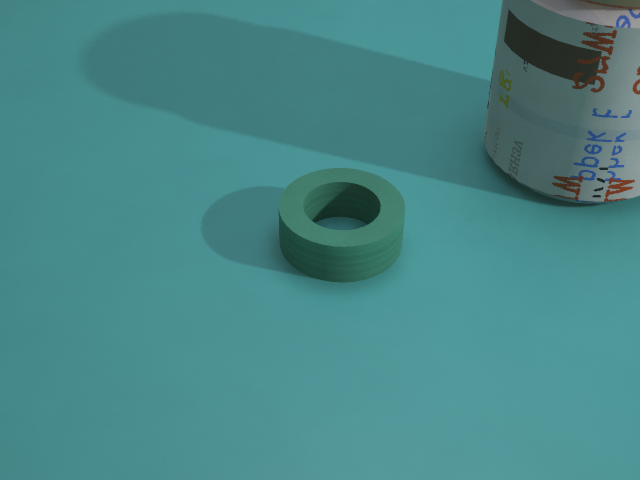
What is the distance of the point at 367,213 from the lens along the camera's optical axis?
1.359 feet

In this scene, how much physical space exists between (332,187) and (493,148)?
0.083 meters

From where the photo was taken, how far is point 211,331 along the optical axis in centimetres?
36.8

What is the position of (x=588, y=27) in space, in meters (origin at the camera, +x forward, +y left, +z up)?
(0.372, -0.103, 0.082)

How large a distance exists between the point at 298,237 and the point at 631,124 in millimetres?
145

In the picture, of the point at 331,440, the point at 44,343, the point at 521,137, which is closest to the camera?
the point at 331,440

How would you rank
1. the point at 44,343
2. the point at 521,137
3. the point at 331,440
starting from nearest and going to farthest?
the point at 331,440, the point at 44,343, the point at 521,137

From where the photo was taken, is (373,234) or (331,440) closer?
(331,440)

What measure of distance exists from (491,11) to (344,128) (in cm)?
15.3

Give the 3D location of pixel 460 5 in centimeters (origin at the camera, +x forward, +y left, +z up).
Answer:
(57.4, -8.4, 13.9)

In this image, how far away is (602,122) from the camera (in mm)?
396

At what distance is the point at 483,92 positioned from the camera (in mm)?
501

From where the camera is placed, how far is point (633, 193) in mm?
423

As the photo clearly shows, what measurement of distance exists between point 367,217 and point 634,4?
13.6cm

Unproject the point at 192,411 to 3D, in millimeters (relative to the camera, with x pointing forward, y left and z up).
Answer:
(339, 45, -60)

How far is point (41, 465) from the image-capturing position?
321mm

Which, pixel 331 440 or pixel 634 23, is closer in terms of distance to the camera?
pixel 331 440

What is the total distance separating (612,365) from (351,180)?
0.427 ft

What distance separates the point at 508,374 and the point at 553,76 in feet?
0.409

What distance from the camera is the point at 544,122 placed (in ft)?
1.334

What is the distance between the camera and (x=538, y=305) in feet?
1.249

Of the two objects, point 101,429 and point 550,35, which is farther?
point 550,35

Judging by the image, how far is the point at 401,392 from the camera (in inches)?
13.63
